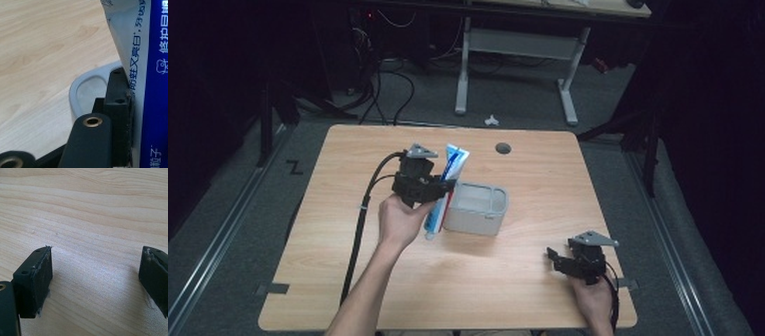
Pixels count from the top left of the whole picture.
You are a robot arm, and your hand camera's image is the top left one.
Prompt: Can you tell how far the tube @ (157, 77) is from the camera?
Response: About 7.8 cm.

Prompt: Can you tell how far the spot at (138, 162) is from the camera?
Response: About 8.8 cm.

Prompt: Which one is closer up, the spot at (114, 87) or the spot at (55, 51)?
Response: The spot at (114, 87).

